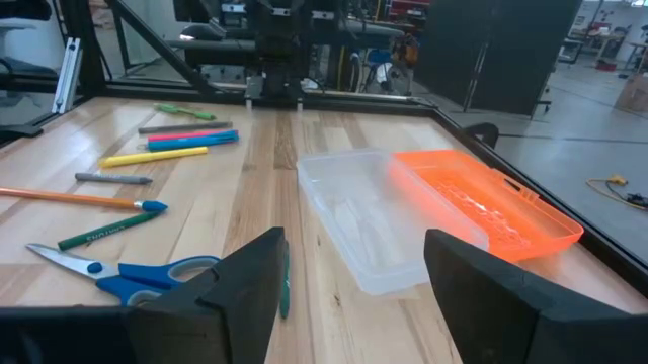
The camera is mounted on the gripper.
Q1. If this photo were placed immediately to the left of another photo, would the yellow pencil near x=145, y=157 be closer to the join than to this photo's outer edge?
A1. no

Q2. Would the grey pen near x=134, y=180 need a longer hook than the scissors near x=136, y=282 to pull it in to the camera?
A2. yes

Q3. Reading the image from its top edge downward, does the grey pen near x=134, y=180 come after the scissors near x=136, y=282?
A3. no

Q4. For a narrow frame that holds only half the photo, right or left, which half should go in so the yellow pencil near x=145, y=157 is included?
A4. left

